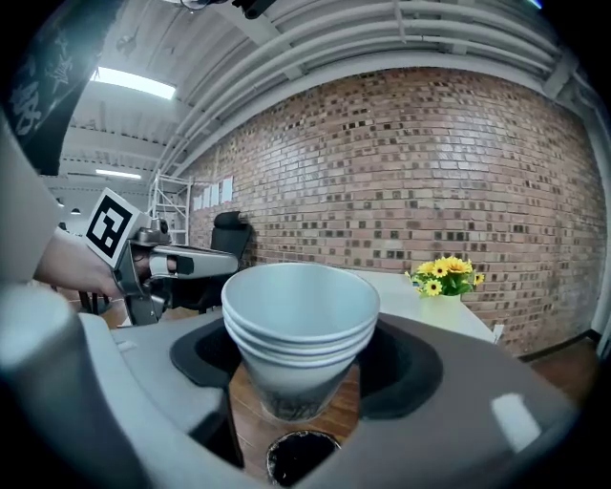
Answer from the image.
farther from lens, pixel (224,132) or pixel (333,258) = Pixel (224,132)
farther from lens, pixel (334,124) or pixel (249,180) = Pixel (249,180)
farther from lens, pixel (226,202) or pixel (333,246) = Pixel (226,202)
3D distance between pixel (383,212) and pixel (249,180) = 1.172 metres
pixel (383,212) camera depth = 0.769 metres
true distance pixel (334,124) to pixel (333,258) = 0.949 metres
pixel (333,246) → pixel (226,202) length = 1.257 metres
